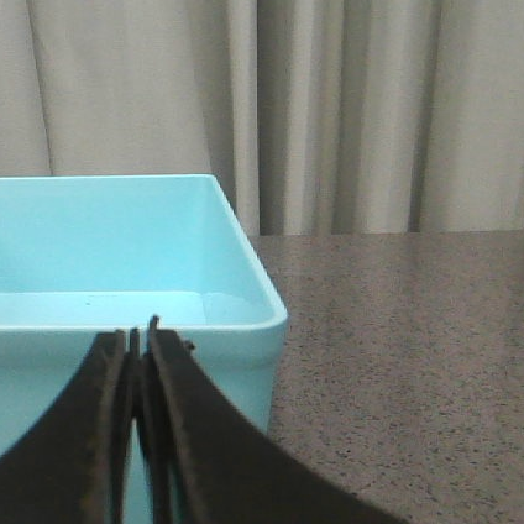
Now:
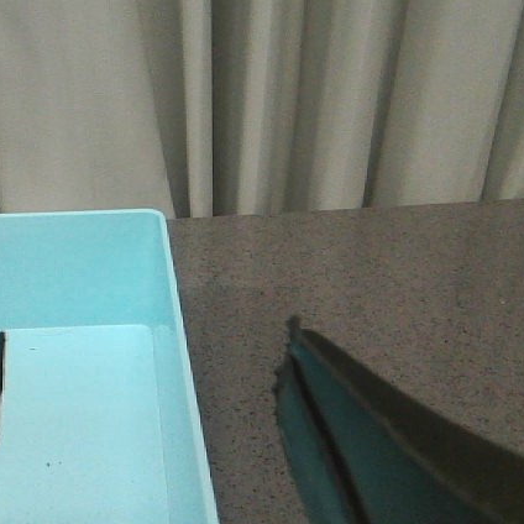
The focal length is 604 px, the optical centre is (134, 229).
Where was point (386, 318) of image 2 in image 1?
[434, 297]
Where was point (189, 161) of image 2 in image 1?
[237, 177]
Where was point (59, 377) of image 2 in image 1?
[113, 323]
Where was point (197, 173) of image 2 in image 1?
[244, 189]
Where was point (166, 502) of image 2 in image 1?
hidden
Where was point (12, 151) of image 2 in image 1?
[74, 163]
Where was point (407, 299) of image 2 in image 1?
[455, 285]
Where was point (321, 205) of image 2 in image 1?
[367, 226]
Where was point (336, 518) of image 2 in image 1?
on the gripper
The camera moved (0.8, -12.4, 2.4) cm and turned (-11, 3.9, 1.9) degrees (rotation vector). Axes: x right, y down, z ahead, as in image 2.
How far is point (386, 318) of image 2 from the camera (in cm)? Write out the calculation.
In image 1: (434, 297)
Lens distortion: small
Corrected for the turn = (434, 297) rotated by (11, -3.9, -1.9) degrees = (384, 171)
Disparity in y = 171 - 318 = -147 px
Pixels from centre = 171 - 229 = -58 px
Depth = (focal length * move down - pixels from centre * move ahead) / disparity = (604 * (-12.4) - (-58) * 2.4) / (-147) = (-7489.6 - (-139.2)) / (-147) = -7350.4 / (-147) = 50.0 cm
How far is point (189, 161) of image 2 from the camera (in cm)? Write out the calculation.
In image 1: (237, 177)
Lens distortion: small
Corrected for the turn = (237, 177) rotated by (11, -3.9, -1.9) degrees = (194, 55)
Disparity in y = 55 - 161 = -106 px
Pixels from centre = 55 - 229 = -174 px
Depth = (focal length * move down - pixels from centre * move ahead) / disparity = (604 * (-12.4) - (-174) * 2.4) / (-106) = (-7489.6 - (-417.6)) / (-106) = -7072 / (-106) = 66.7 cm
